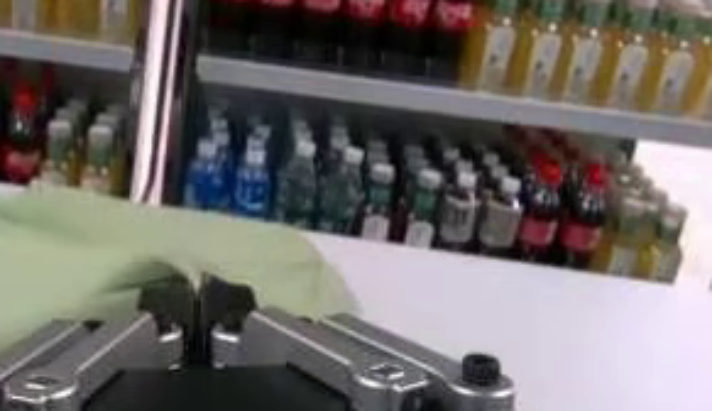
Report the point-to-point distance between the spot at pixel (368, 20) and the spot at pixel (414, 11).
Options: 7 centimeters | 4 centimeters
7 centimeters
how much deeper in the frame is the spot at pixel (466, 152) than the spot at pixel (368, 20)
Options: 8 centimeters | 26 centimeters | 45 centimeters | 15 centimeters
26 centimeters
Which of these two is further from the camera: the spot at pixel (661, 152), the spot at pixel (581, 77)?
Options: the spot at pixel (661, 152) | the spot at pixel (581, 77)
the spot at pixel (661, 152)
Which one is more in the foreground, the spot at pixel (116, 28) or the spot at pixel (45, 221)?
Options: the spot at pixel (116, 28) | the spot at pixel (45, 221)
the spot at pixel (45, 221)
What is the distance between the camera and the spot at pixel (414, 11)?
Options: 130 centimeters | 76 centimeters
130 centimeters
